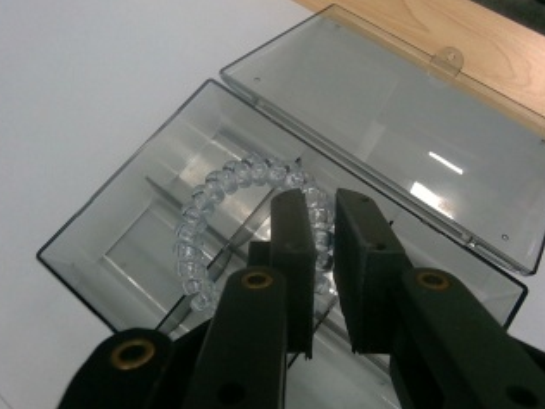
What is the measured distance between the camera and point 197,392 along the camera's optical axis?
0.048 m

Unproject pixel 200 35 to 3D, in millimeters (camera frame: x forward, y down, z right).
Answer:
(266, -119, -50)

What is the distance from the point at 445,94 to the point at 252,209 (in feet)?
0.478

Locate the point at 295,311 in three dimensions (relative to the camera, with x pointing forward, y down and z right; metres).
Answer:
(0.077, 0.022, 0.005)

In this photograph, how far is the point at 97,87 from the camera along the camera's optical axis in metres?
0.256

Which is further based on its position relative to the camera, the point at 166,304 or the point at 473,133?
the point at 473,133

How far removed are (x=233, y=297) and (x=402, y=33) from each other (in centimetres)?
28.1

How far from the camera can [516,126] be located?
22.5 cm

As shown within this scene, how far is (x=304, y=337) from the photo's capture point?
78 mm

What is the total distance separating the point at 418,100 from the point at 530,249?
10.9 centimetres

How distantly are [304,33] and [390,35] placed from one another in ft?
0.196

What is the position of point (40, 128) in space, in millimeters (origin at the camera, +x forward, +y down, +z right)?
(247, -49, -150)

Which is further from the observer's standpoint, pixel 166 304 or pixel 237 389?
pixel 166 304

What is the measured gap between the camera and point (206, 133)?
0.761 feet

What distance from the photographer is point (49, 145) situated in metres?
0.242

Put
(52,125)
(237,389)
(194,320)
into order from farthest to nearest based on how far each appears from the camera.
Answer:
(52,125) → (194,320) → (237,389)

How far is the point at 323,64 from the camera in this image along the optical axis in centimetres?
24.9

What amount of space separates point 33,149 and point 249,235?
6.07 inches

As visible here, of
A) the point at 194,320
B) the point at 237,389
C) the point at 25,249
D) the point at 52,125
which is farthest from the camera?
the point at 52,125

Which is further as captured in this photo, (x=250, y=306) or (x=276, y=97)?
(x=276, y=97)

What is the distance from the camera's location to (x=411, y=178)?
22.0 cm

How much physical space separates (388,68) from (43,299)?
252 mm

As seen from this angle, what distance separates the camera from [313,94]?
24.1 centimetres
